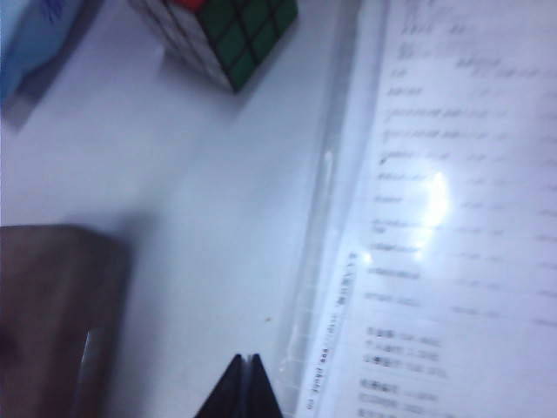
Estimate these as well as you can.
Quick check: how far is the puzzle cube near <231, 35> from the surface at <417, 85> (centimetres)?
~8.9 centimetres
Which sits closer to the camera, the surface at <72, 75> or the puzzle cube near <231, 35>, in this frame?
That's the puzzle cube near <231, 35>.
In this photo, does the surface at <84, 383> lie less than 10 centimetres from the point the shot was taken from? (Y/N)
N
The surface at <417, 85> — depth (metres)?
It's about 0.182 metres away.
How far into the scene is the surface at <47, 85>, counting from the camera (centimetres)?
Looks like 24.5 centimetres.
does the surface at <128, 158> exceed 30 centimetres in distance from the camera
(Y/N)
N
